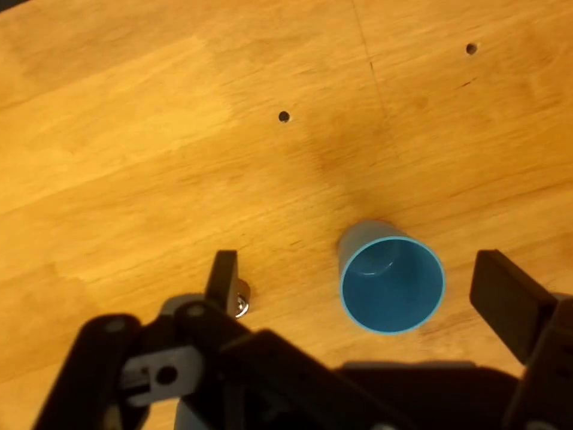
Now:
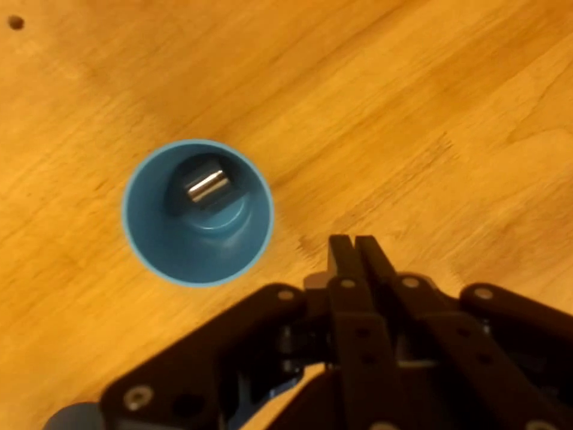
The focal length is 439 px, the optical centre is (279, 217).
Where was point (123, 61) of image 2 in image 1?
[347, 165]
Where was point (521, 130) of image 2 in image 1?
out of view
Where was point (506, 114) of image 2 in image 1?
out of view
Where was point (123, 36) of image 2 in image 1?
[354, 148]
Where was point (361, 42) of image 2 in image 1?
[520, 200]
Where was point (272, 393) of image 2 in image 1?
on the gripper
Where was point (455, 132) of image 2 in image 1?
[561, 281]
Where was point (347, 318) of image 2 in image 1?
on the gripper
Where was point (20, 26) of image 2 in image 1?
[285, 120]
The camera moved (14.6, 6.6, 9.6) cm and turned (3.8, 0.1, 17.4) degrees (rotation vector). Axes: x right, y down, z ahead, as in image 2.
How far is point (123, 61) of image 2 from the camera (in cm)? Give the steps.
Match in image 1: (347, 165)
Lens distortion: small
Without the rotation = (347, 165) rotated by (-3.8, -0.1, -17.4) degrees = (332, 176)
Shift in x = 332 - 123 = 209 px
Pixels from centre = 332 - 279 = 53 px
Depth = (focal length × move right - pixels from centre × move ahead) / shift = (439 × 14.6 - 53 × 9.6) / 209 = (6409.4 - 508.8) / 209 = 5900.6 / 209 = 28.2 cm
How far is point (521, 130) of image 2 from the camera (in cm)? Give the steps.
Match in image 1: out of view, so can't triangulate
Depth ≈ 31.5 cm
